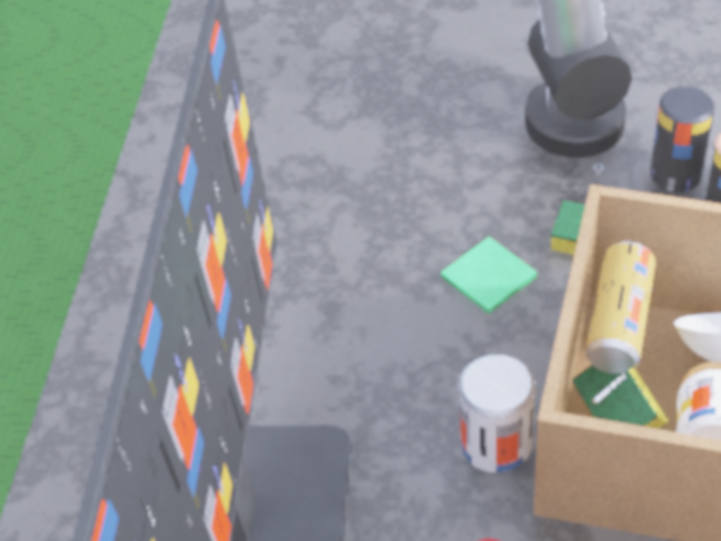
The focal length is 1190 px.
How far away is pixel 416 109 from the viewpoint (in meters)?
1.577

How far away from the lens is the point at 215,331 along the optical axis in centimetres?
99.9

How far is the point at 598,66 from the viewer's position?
4.568 ft

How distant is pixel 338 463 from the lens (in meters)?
1.219

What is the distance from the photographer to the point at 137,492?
0.785m

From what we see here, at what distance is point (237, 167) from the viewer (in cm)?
108.5

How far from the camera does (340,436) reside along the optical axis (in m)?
1.241
